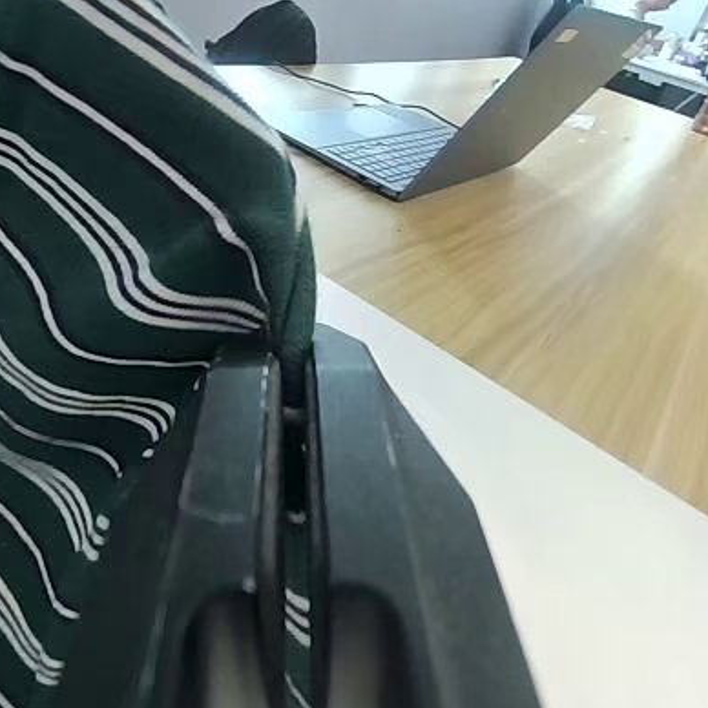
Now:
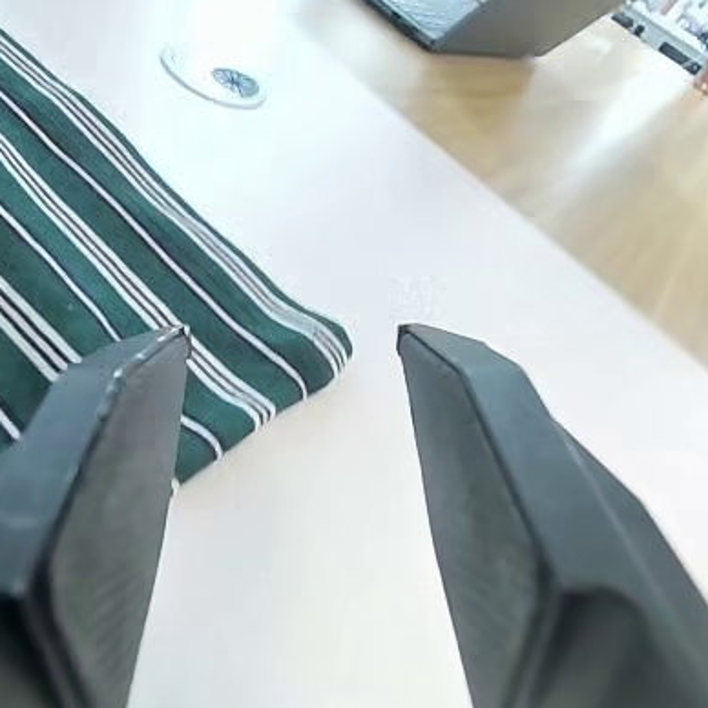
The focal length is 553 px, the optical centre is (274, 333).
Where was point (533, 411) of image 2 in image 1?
on the gripper
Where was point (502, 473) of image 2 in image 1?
on the gripper
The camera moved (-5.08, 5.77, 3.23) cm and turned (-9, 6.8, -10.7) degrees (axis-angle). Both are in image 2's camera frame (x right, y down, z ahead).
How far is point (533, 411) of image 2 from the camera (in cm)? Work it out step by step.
Same point in image 1: it moves with the camera, so can't triangulate
Depth by eye ≈ 6.8 cm
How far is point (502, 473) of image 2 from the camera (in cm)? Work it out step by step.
Same point in image 1: it moves with the camera, so can't triangulate
Depth by eye ≈ 6.0 cm
